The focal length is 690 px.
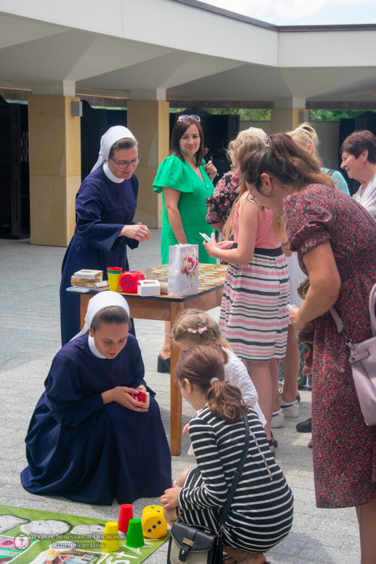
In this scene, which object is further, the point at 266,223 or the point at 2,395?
the point at 2,395

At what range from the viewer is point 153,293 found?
3.91 meters

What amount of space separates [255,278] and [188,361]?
132 cm

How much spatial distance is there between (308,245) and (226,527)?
1076 millimetres

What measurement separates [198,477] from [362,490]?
63 cm

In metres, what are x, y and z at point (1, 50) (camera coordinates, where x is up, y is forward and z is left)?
(3.64, 10.89, 2.95)

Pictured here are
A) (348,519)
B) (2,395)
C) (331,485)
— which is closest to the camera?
(331,485)

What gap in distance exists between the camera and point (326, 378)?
237 centimetres

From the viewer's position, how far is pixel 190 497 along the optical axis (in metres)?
2.55

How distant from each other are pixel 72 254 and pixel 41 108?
29.0 ft

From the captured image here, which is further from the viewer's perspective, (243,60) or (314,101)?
(314,101)

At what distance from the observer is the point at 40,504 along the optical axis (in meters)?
3.32

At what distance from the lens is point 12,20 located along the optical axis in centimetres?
958

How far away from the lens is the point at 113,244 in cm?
430

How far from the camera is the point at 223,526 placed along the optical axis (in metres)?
2.49

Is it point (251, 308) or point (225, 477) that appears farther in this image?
point (251, 308)

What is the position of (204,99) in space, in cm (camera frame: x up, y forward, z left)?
(499, 1888, -45)

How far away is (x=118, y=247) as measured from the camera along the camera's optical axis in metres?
4.50

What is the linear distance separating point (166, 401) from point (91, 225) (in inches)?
56.1

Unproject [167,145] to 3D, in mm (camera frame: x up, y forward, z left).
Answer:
(3042, 15406, 467)

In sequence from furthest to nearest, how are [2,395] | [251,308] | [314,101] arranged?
1. [314,101]
2. [2,395]
3. [251,308]

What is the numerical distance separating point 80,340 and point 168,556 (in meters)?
1.28

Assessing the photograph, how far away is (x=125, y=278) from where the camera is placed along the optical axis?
400 centimetres
